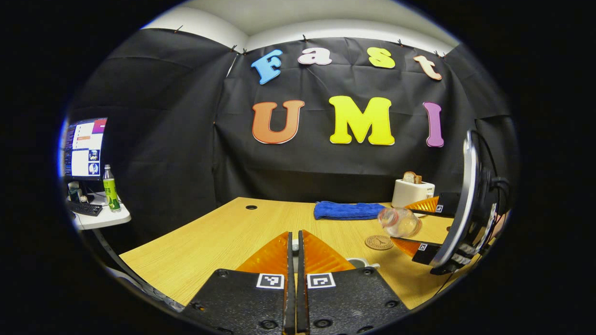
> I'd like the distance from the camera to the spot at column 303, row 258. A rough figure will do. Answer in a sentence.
I'd estimate 9 centimeters.
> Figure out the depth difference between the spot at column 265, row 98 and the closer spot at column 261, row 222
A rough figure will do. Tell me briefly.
34 centimeters.
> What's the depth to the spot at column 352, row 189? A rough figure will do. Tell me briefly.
74 centimeters.
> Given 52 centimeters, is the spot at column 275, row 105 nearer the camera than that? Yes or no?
No.
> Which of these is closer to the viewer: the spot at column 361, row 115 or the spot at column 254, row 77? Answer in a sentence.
The spot at column 361, row 115 sits closer.
